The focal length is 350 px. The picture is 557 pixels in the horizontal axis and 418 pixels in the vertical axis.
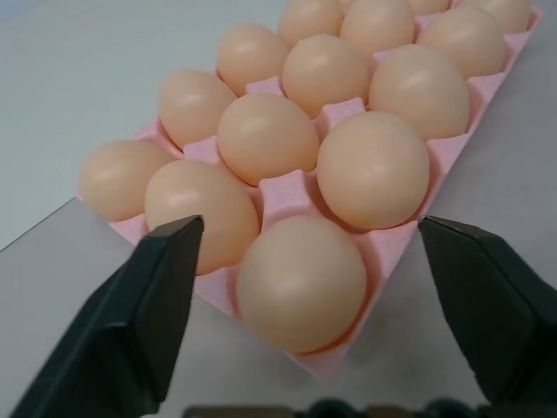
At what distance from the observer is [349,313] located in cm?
9.7

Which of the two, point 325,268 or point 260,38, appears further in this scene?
point 260,38

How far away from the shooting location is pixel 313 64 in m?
0.151

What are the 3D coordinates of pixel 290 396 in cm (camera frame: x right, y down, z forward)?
(0.4, 6.2, 11.4)

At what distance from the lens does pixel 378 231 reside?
11.8 cm

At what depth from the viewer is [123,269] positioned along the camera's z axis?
70 mm

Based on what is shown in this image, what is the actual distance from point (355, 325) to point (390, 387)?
0.026 m

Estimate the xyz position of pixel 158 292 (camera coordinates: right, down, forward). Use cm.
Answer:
(-2.4, 1.6, 6.9)

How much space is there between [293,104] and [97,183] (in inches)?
3.39

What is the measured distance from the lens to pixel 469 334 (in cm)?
7.8

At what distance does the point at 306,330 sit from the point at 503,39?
16.3 cm

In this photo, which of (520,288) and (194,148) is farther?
(194,148)

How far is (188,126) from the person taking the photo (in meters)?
0.157

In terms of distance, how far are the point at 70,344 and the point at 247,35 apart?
166mm

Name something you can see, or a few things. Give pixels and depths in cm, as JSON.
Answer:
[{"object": "corner egg", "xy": [300, 282], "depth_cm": 9.2}]

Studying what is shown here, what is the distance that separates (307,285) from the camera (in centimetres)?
9.2

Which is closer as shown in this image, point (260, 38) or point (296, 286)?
point (296, 286)

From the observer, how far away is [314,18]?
0.192 meters
